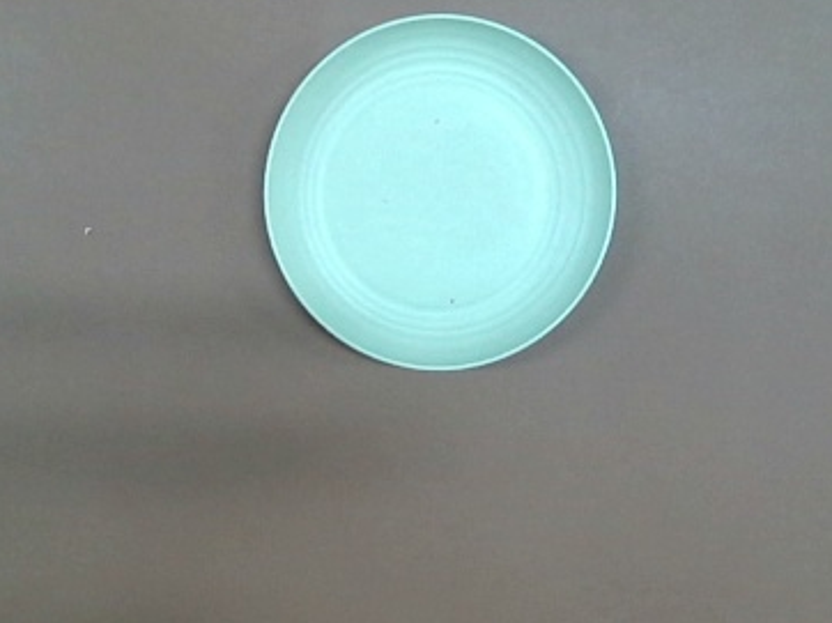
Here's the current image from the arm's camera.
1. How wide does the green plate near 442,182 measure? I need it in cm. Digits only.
22.6
